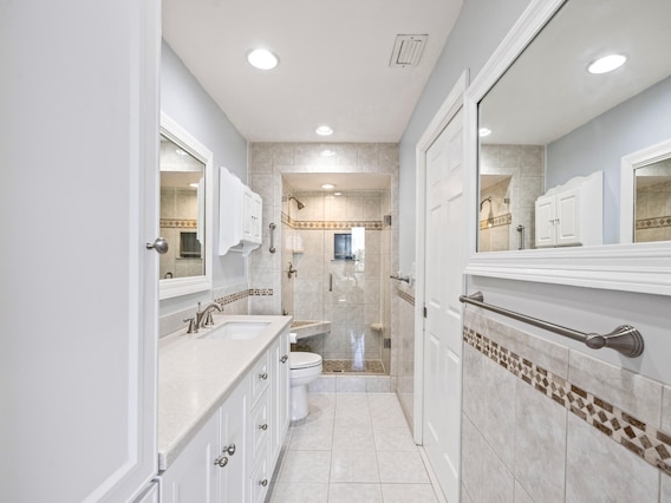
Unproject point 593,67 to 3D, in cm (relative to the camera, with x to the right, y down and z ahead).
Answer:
(55, -39, 64)

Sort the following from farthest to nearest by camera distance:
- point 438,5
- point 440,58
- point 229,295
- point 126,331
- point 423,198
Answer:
point 229,295 → point 423,198 → point 440,58 → point 438,5 → point 126,331

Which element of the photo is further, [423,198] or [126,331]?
[423,198]

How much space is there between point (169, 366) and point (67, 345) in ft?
2.98

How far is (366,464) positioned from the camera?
2.01 meters

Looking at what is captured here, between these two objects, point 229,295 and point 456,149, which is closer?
point 456,149

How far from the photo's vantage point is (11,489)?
1.26ft

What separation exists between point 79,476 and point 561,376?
3.21 feet

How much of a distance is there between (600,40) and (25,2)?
0.98m

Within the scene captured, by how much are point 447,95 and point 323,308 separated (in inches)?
121

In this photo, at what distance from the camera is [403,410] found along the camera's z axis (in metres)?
2.67

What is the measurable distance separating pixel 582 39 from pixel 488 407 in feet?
3.72

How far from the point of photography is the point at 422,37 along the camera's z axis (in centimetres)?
156

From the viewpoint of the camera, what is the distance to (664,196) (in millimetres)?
506

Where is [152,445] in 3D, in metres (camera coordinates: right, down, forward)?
(-0.37, 0.40, 0.64)

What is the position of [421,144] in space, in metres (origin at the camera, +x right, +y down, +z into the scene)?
(0.60, -0.74, 2.10)

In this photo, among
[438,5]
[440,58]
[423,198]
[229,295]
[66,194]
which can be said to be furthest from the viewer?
[229,295]

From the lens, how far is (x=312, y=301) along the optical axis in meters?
4.10

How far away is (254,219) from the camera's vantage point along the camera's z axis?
2.72 metres

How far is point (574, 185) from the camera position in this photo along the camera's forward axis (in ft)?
2.34

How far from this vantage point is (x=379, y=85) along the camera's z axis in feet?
6.65

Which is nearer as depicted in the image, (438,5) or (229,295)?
(438,5)

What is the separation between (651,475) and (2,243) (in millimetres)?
1056
